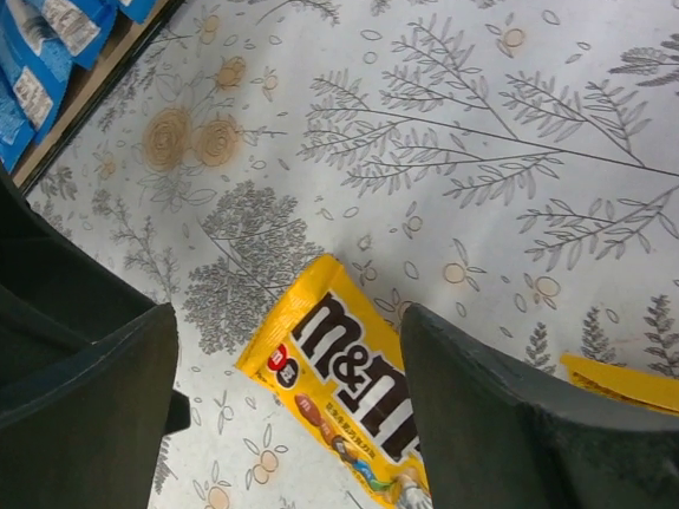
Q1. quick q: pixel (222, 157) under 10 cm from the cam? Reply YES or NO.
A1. NO

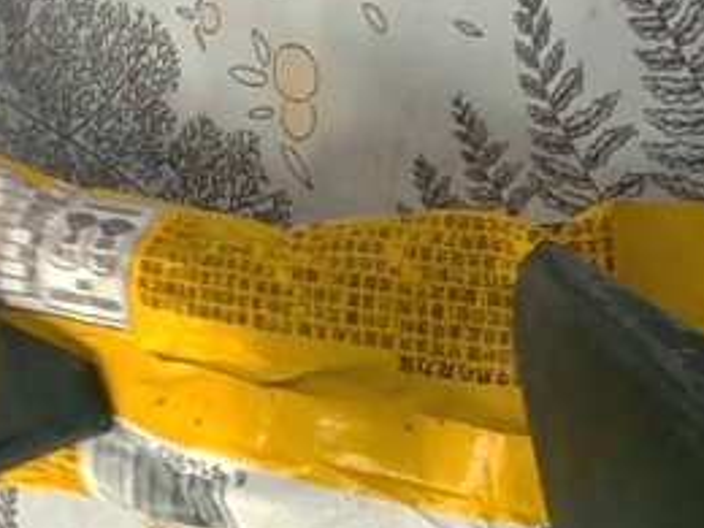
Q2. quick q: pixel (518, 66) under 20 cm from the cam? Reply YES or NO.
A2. YES

